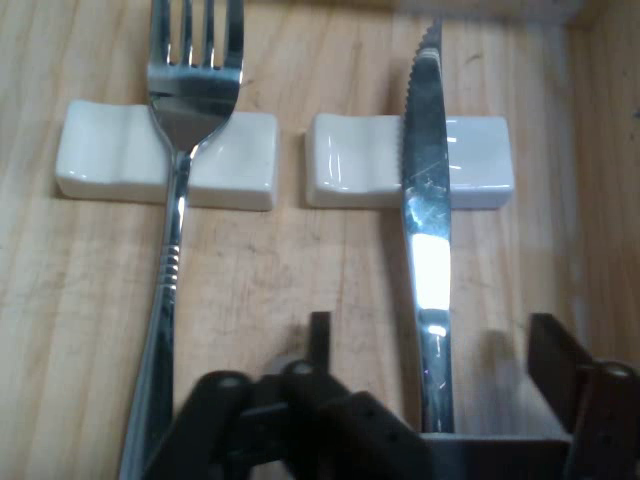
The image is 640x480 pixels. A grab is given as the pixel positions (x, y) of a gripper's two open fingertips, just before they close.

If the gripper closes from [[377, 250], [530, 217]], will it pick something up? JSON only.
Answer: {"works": true}

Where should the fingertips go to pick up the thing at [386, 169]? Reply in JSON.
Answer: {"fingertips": [[310, 232], [522, 184]]}

